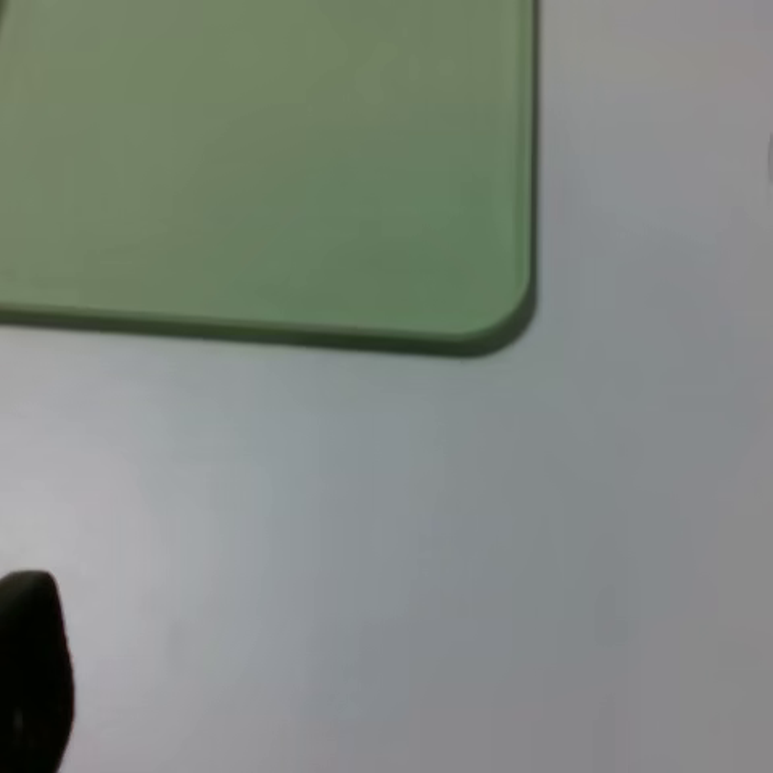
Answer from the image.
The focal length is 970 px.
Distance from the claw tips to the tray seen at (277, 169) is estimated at 0.329 m.
